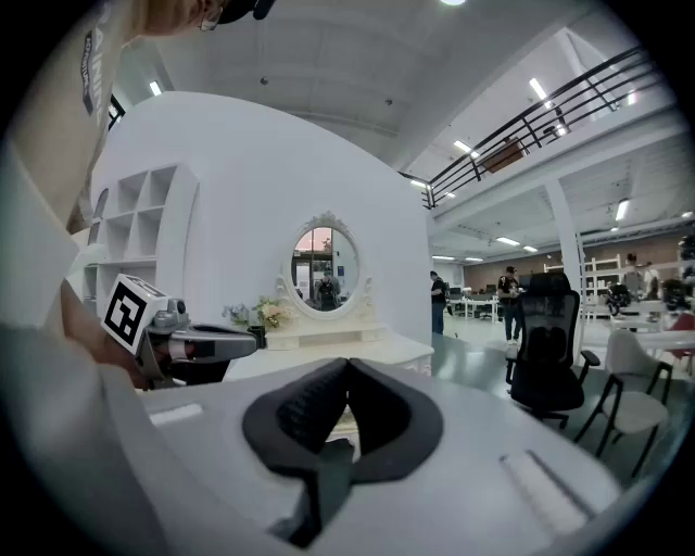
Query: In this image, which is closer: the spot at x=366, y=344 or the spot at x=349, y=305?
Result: spot at x=366, y=344
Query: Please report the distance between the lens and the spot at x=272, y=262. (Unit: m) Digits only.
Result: 1.03
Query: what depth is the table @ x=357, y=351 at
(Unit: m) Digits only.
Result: 0.86
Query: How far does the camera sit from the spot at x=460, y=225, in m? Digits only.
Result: 3.48
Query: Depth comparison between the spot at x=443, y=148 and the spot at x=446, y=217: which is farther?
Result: spot at x=443, y=148
